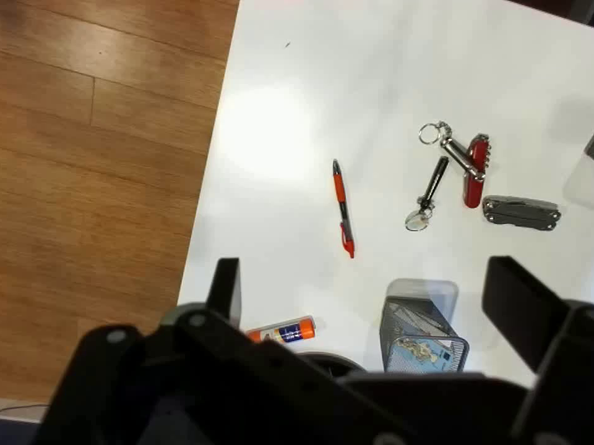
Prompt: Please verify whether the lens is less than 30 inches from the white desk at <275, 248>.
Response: Yep.

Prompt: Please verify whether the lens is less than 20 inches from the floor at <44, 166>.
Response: Nope.

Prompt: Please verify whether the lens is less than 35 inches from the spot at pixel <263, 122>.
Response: Yep.

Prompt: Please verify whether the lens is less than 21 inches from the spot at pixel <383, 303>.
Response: Nope.

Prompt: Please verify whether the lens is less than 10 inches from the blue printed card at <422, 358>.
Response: Nope.

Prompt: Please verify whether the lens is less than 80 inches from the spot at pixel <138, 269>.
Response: Yep.

